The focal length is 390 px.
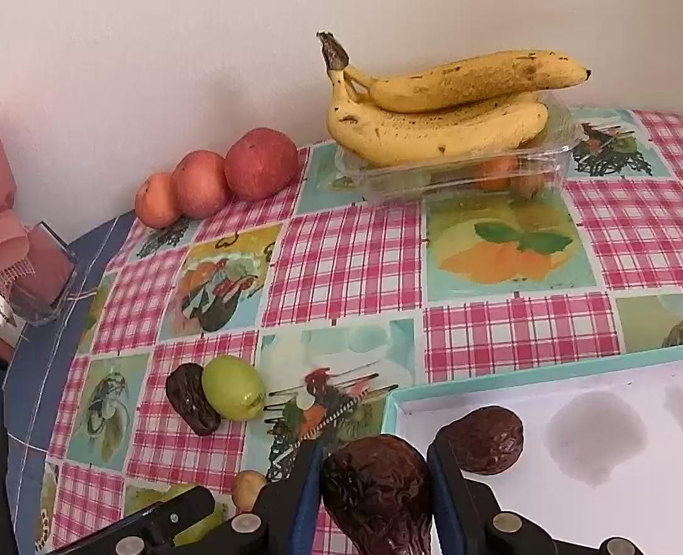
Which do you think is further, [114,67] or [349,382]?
[114,67]

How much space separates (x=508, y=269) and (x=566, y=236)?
5.3 centimetres

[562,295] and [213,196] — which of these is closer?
[562,295]

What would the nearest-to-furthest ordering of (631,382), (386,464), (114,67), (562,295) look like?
(386,464)
(631,382)
(562,295)
(114,67)

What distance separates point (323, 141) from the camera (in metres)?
0.430

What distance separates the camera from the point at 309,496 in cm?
8.4

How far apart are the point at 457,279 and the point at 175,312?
0.814 ft

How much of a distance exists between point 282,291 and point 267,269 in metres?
0.033

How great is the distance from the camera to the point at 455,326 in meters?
0.225

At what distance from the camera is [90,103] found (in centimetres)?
40.6

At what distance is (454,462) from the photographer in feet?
0.291

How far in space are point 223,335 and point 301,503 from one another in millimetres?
235

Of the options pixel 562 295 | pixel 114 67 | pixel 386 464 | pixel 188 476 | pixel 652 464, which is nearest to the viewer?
pixel 386 464

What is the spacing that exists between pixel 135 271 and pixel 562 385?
0.439 metres

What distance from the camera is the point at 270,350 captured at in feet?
0.880

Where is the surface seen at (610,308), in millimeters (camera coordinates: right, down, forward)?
(161, 11, 192)

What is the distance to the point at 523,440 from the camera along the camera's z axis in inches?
6.12

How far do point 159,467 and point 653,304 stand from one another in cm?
36.4

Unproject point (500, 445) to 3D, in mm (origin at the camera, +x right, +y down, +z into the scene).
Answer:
(72, 74, 152)

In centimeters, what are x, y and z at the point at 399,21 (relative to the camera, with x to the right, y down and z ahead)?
(4.9, -25.4, 31.4)

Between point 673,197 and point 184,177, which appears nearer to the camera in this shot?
point 673,197

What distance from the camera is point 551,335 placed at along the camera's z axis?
0.650 ft

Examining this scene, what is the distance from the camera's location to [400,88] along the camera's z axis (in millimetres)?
270
